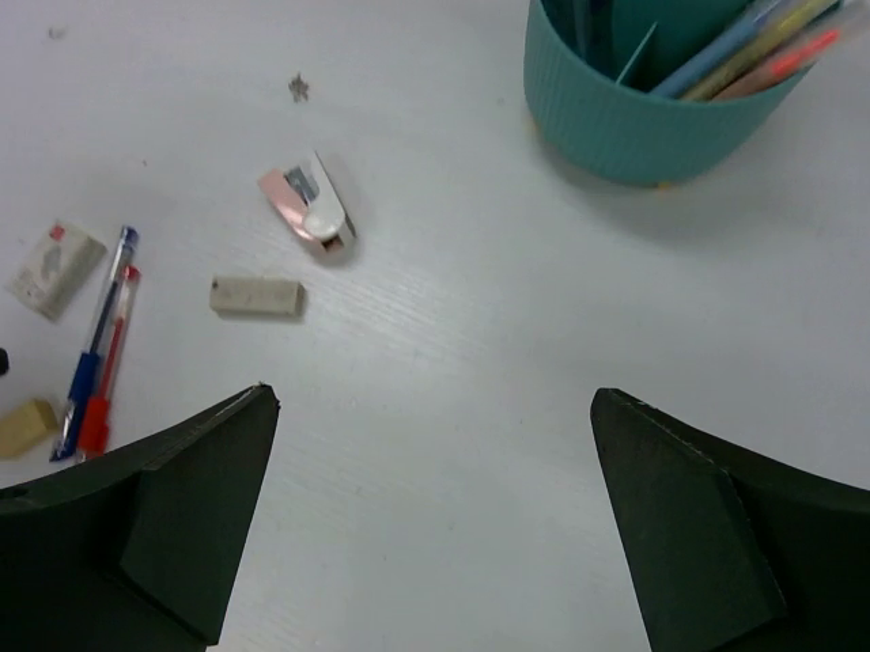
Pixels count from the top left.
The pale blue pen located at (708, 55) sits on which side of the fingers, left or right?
right
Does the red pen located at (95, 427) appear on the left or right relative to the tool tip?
left
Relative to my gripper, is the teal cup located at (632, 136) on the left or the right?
right
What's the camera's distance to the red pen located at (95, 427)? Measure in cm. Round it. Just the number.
31
